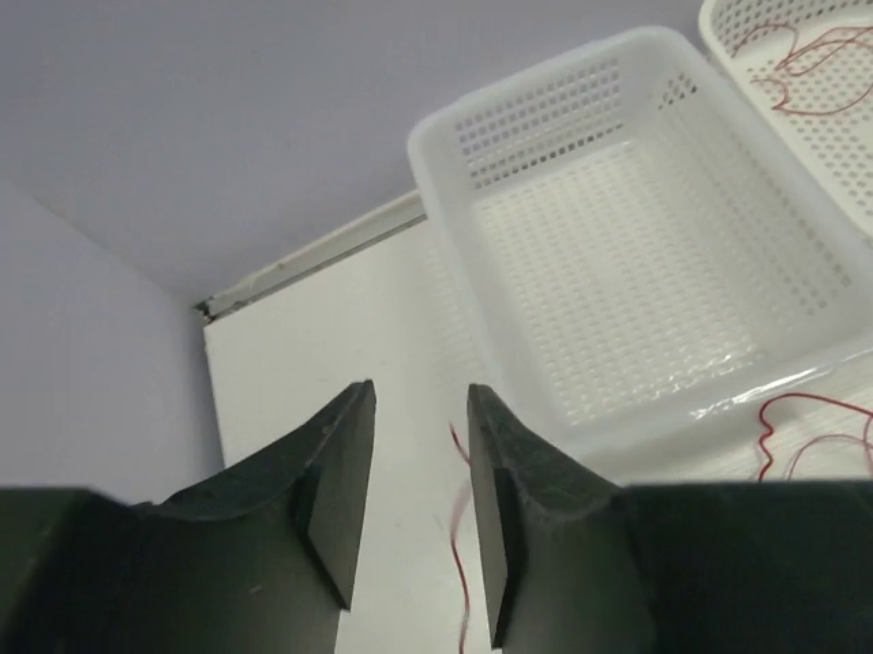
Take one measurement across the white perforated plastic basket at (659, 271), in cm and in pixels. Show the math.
True size ≈ 26.1 cm
Opposite edges: (468, 306), (801, 166)
Size in pixels = √((801 - 468)² + (306 - 166)²) = 361 px
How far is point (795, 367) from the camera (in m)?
0.33
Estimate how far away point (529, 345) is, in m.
0.48
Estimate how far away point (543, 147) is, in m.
0.54
